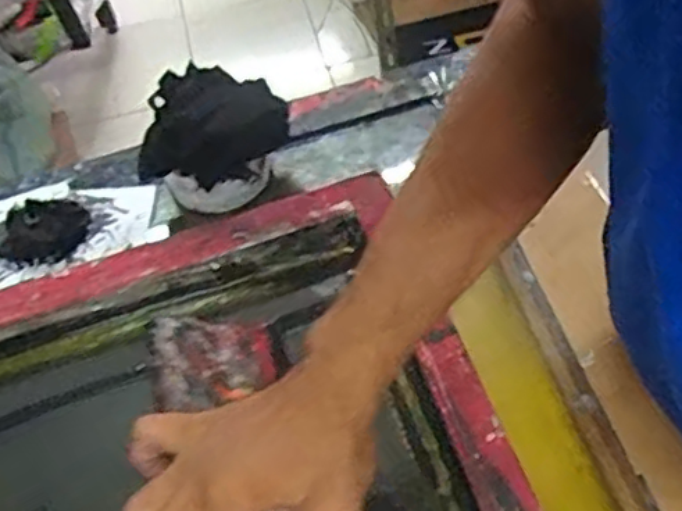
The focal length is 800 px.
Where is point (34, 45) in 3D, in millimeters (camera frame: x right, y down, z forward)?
(-569, -392, 1523)

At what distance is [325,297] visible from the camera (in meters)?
0.55

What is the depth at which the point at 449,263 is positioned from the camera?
1.351 ft

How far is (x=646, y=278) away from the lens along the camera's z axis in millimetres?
345

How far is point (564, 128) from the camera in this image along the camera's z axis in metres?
0.42

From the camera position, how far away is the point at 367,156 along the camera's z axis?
0.62 metres

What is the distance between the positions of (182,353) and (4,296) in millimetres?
149

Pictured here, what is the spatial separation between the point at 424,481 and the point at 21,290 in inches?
11.48

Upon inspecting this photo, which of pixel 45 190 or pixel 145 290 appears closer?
pixel 145 290

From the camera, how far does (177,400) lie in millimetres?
455

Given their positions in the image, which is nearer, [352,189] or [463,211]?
[463,211]

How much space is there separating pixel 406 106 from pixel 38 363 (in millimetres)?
335

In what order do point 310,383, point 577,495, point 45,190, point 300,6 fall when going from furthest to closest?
point 300,6
point 45,190
point 577,495
point 310,383

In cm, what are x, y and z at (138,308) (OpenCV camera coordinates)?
(-13.5, 3.6, 54.6)

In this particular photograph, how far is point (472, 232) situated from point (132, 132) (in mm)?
1494

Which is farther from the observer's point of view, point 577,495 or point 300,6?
point 300,6

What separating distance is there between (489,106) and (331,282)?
0.20 m

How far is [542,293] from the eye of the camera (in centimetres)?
53.7

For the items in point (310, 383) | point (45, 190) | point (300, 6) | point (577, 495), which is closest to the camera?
point (310, 383)

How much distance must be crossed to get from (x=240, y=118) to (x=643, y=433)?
33.8 cm

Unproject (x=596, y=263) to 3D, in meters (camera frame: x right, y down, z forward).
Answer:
(0.175, 0.005, 0.539)

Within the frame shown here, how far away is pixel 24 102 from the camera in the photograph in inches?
59.23

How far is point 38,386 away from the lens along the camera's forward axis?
0.54 m
